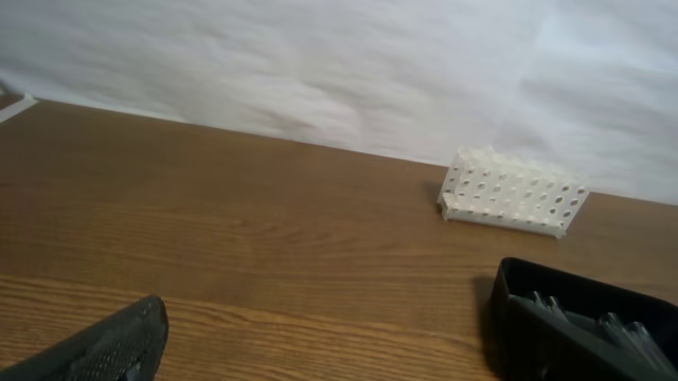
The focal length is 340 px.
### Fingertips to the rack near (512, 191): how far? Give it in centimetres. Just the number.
44.1

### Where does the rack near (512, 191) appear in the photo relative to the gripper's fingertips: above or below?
above

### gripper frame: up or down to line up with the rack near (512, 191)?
down

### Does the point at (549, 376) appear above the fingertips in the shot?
no

